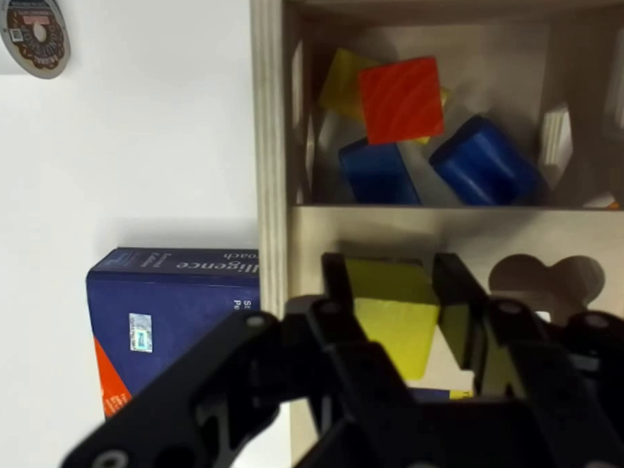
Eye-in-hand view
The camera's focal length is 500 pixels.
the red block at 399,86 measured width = 29 mm
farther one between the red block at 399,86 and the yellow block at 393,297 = The red block
